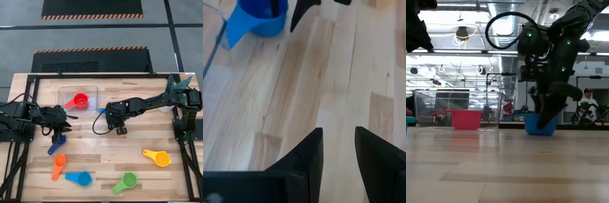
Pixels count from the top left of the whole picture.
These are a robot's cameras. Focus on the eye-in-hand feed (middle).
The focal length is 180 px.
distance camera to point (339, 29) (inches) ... 14.8
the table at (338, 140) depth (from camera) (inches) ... 11.2
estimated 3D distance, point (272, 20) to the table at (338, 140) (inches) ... 8.8
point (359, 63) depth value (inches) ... 13.7
